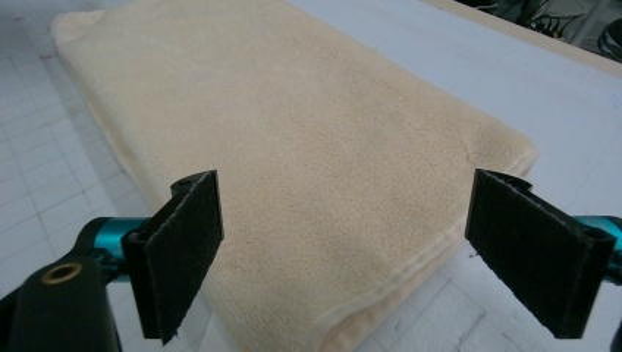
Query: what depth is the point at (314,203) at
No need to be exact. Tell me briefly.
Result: In camera coordinates, the point at (314,203) has a depth of 16 cm.
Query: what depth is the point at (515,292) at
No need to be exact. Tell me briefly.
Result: In camera coordinates, the point at (515,292) has a depth of 8 cm.
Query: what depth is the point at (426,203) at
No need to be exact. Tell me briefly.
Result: In camera coordinates, the point at (426,203) has a depth of 16 cm.
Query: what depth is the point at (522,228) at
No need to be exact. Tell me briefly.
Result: In camera coordinates, the point at (522,228) has a depth of 8 cm.
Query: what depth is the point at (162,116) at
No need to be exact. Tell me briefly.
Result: In camera coordinates, the point at (162,116) has a depth of 19 cm.
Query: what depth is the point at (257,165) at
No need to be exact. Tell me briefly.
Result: In camera coordinates, the point at (257,165) has a depth of 17 cm.
